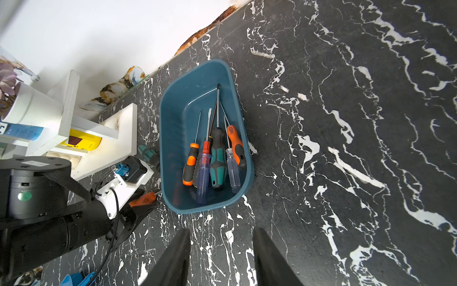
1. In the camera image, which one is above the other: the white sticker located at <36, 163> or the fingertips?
The white sticker located at <36, 163>.
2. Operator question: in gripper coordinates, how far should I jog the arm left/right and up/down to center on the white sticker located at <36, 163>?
Left by 247 mm, down by 26 mm.
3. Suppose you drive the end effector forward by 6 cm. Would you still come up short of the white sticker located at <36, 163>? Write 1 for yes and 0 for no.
1
